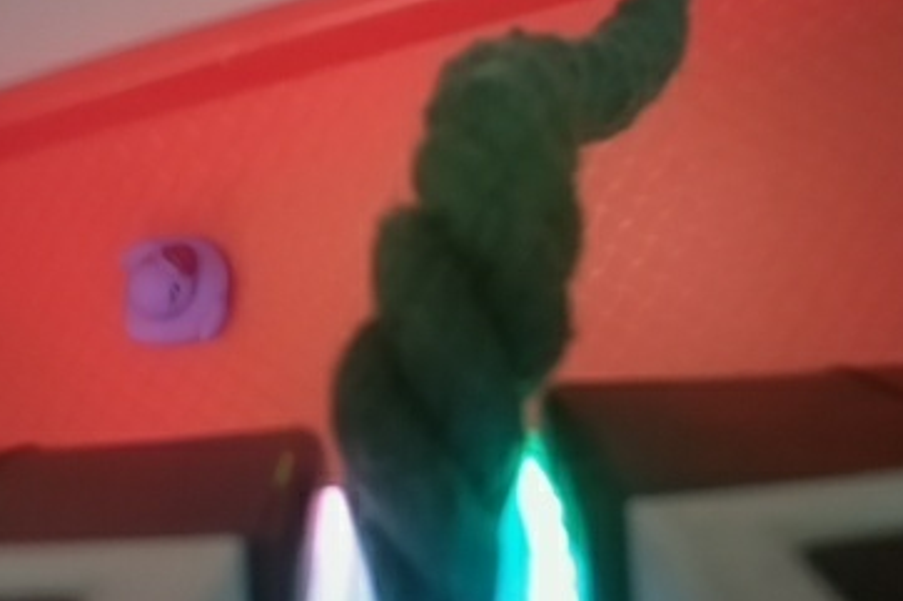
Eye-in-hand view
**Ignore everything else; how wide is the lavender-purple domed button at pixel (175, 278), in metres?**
0.028 m

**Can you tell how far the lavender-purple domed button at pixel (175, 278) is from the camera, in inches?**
9.0 in

